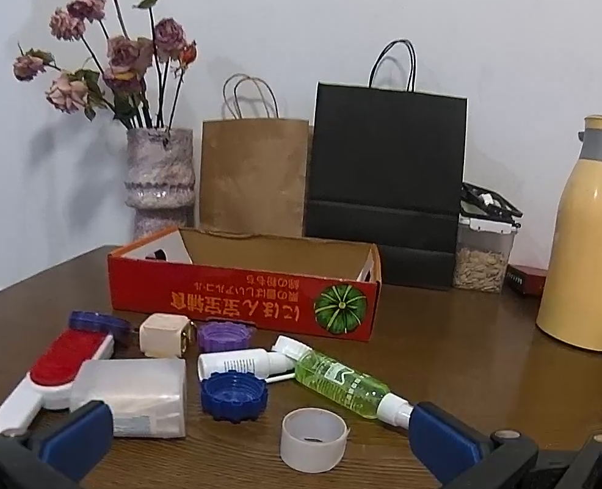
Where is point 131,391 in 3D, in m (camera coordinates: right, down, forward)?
(-0.118, 0.101, 0.289)

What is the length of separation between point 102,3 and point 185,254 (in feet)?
1.470

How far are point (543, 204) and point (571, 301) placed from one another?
349 millimetres

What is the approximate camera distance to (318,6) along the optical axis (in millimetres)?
795

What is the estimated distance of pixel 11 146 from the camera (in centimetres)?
92.3

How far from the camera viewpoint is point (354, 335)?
1.651ft

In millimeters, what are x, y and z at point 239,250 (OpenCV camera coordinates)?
(-100, 10, 738)

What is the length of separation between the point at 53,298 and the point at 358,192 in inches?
19.65

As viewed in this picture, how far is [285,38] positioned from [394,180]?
35.3 cm

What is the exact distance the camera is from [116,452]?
0.271 meters

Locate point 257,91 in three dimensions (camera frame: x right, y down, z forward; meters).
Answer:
(-0.080, -0.297, 0.841)

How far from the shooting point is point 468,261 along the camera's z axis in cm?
74.9

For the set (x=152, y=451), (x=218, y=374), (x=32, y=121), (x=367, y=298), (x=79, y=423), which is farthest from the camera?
(x=32, y=121)

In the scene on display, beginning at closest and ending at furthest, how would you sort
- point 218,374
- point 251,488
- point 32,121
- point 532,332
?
1. point 251,488
2. point 218,374
3. point 532,332
4. point 32,121

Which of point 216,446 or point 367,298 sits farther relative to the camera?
point 367,298

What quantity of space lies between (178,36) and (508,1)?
63.2 cm

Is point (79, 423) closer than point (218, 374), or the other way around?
point (79, 423)

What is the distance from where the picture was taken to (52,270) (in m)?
0.688

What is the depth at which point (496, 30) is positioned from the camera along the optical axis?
0.761 m

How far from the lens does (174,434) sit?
28.9 centimetres

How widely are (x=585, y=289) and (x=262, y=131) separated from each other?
58.4cm

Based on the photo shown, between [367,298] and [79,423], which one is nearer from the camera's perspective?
[79,423]

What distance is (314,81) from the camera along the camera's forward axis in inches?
32.54
